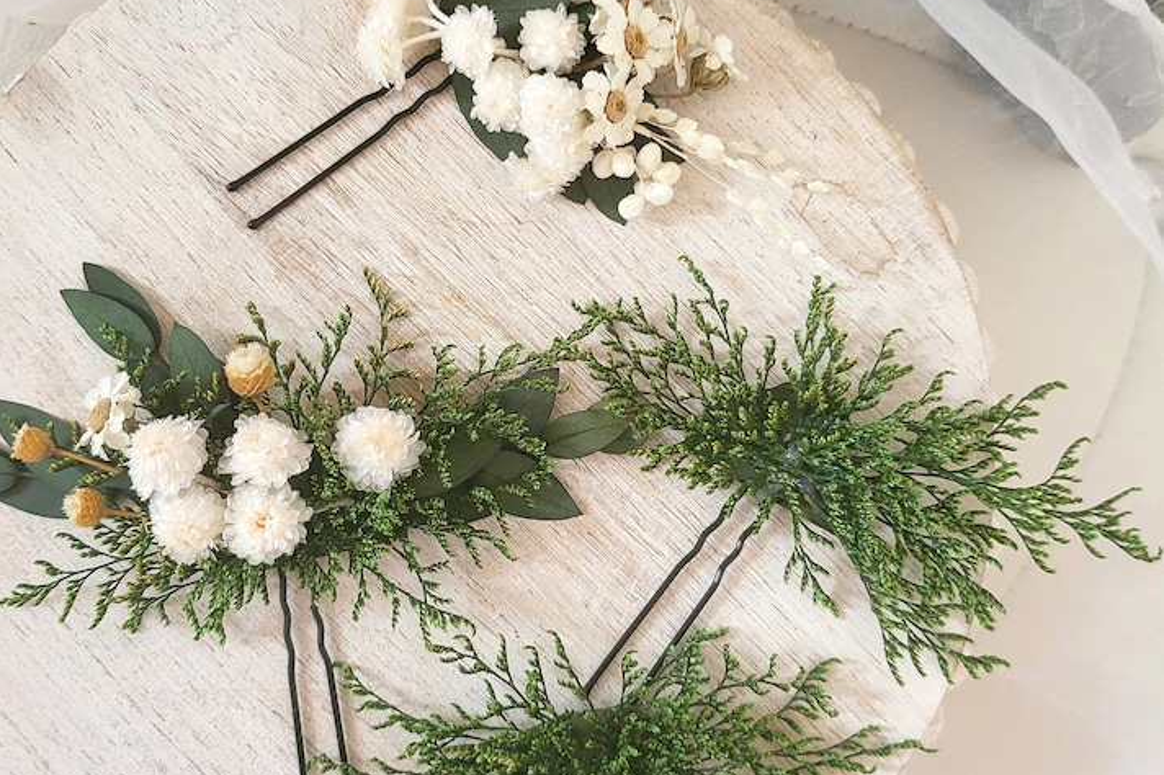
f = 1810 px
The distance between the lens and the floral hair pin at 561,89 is 33 cm.
